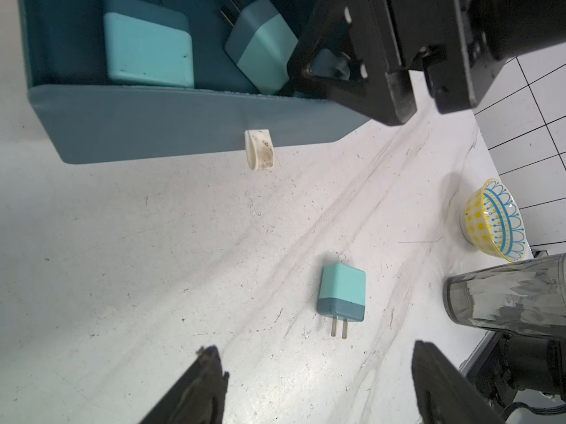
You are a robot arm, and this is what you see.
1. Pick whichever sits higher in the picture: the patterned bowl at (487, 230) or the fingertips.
the patterned bowl at (487, 230)
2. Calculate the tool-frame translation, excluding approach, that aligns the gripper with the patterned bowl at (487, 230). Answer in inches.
9.8 inches to the right / 5.2 inches down
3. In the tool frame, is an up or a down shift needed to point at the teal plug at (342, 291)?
down
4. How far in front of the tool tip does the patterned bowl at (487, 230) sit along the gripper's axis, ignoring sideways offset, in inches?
~10.7 inches
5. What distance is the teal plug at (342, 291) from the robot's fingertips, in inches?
~6.9 inches
